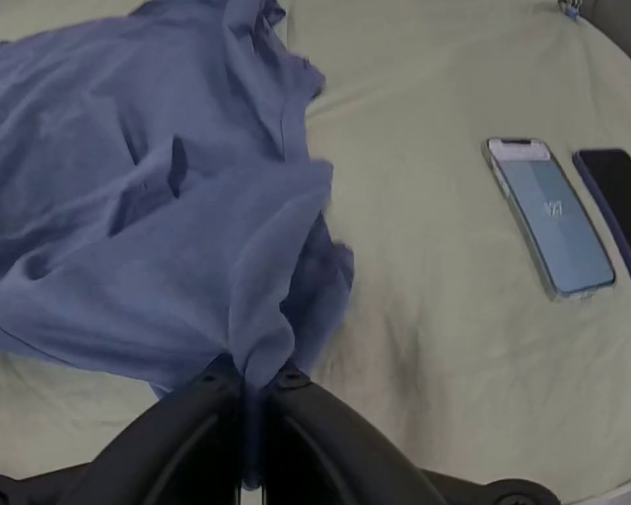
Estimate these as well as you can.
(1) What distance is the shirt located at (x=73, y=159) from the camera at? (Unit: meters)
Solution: 0.239 metres
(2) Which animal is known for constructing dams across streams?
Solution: The beaver is known for constructing dams across streams.
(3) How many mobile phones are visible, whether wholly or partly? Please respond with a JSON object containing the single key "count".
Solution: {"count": 2}
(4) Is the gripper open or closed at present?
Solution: The gripper is closed, with fabric pinched between its fingertips.
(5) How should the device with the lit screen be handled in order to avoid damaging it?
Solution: It should be grasped gently by its side edges, without pressing hard on the screen.
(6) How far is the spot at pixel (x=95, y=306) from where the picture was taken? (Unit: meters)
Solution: 0.153 metres
